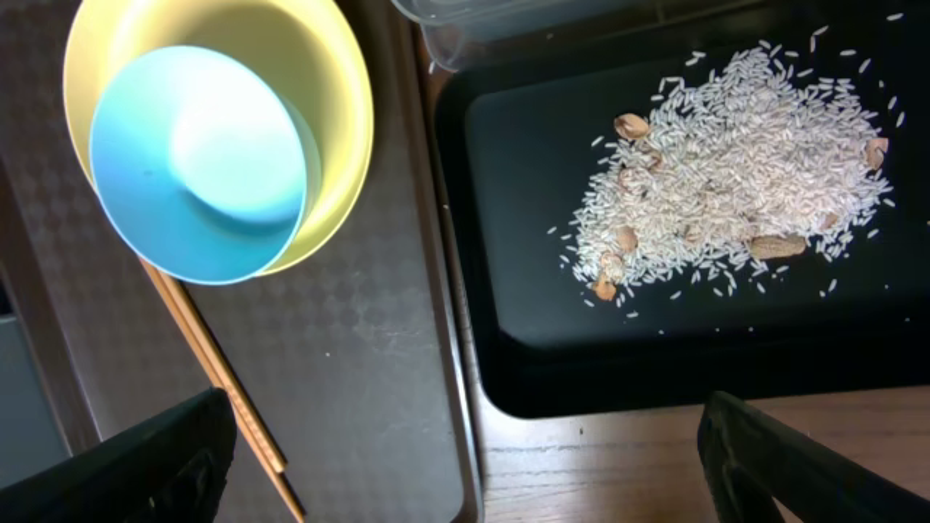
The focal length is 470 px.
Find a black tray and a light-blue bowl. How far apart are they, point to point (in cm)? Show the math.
Black tray: at (573, 361), depth ≈ 29.1 cm
Light-blue bowl: at (198, 164), depth ≈ 28.6 cm
Difference across the image ≈ 25.9 cm
Depth difference = 29.1 - 28.6 = 0.5 cm
Distance = √(difference across the image² + depth difference²) = √(25.9² + 0.5²) = 25.9 cm
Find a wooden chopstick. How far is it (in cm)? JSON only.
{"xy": [253, 429], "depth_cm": 32.8}
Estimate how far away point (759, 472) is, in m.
0.077
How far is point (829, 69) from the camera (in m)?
0.235
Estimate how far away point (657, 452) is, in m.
0.302
